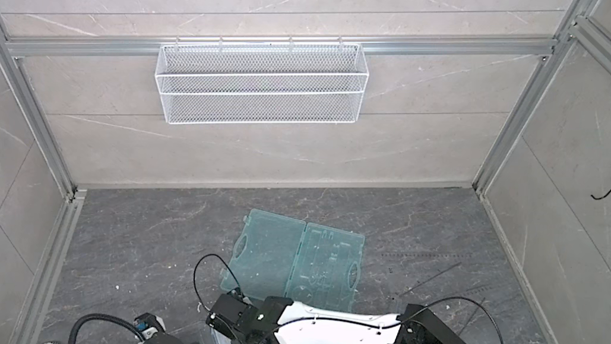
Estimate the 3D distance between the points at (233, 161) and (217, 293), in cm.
38.7
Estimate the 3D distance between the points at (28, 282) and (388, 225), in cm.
93.8
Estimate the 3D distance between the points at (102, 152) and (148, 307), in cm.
45.9
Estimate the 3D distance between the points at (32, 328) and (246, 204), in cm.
60.2
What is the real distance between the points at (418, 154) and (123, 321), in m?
0.897
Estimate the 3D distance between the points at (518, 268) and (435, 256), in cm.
23.3
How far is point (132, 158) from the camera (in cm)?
120.6
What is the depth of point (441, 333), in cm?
52.9
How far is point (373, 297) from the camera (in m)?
1.010
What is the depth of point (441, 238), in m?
1.122
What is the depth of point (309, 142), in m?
1.159
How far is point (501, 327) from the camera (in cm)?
96.1
